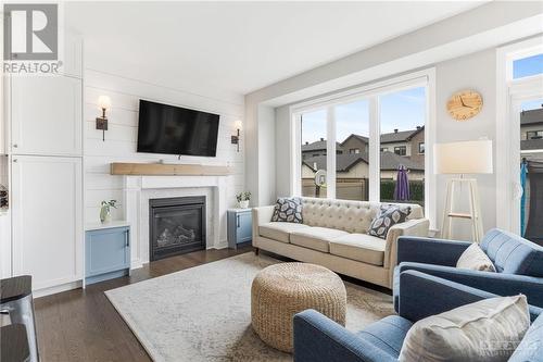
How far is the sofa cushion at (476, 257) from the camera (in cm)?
182.2
